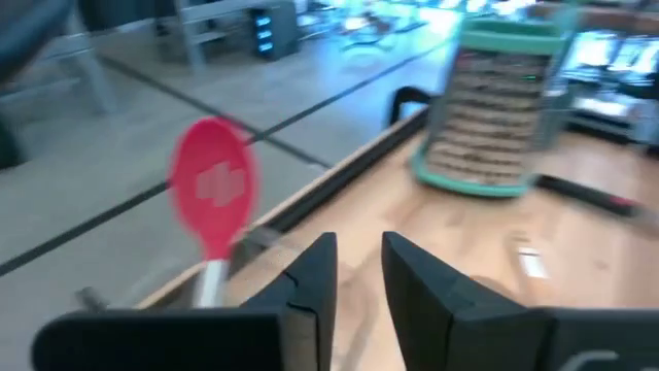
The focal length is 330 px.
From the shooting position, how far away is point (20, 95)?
249.3 centimetres

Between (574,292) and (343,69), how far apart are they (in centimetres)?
327.0

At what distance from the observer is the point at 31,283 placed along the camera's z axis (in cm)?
136.7

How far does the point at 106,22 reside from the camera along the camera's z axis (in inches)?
133.54

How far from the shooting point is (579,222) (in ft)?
1.376

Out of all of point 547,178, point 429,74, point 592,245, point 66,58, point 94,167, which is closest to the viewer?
point 592,245

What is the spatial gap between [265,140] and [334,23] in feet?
8.808

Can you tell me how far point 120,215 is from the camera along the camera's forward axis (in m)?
1.682

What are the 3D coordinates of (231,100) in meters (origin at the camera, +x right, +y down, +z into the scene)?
(-0.836, -0.735, 2.768)

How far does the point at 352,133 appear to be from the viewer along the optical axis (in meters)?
2.309

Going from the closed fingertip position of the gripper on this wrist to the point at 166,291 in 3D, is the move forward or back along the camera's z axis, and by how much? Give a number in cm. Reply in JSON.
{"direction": "forward", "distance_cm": 21.1}

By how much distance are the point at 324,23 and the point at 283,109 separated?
2202mm

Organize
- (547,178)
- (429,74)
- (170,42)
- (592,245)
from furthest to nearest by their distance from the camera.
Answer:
(170,42) → (429,74) → (547,178) → (592,245)

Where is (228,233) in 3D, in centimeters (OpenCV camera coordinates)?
(-7.7, 3.3, 24.9)

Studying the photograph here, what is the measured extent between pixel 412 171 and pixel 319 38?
4070mm

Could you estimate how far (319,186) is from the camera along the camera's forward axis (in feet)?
1.481

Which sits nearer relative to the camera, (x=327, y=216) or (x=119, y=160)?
(x=327, y=216)

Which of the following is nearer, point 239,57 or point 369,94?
point 369,94

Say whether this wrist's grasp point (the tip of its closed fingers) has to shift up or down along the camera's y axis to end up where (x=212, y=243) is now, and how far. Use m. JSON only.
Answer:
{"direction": "down", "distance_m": 0.022}

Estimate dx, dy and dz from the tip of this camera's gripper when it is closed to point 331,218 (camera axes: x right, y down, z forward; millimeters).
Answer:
(-11, 19, 314)

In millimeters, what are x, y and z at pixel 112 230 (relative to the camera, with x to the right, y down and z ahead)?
(-1063, 201, 1606)

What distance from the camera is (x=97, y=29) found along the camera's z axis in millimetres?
3358

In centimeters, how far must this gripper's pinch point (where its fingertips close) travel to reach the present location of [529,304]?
29.9

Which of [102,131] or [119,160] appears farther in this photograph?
[102,131]

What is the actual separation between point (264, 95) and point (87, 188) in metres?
1.510

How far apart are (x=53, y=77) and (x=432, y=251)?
3.366m

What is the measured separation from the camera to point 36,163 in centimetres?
205.1
